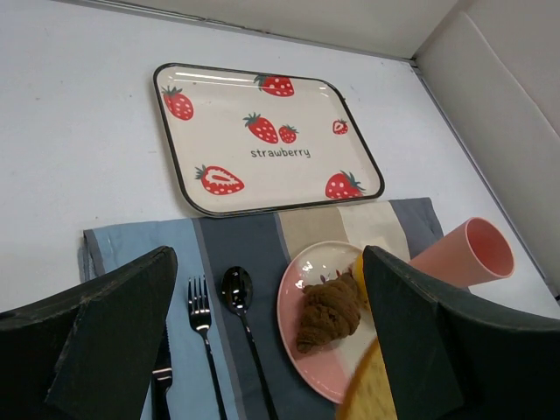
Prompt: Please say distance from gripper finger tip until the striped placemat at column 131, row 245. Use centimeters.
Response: About 27.2 centimeters straight-line.

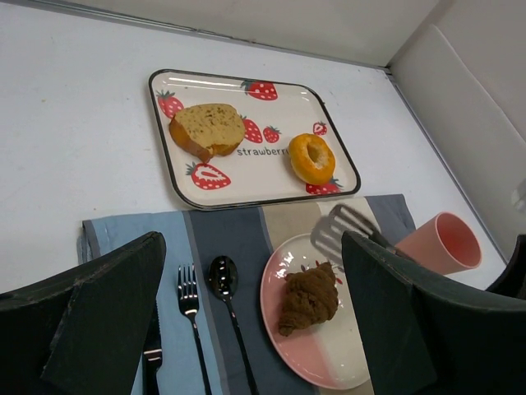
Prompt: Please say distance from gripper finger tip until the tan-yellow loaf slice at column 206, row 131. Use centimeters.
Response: About 36.9 centimeters straight-line.

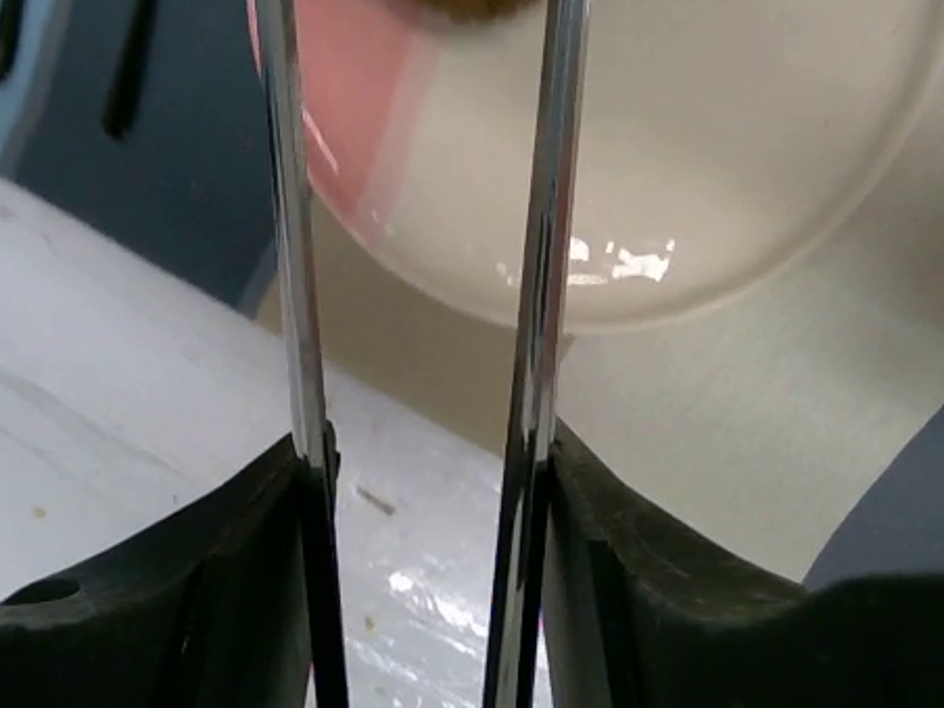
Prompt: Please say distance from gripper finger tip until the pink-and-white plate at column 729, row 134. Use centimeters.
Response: About 15.4 centimeters straight-line.

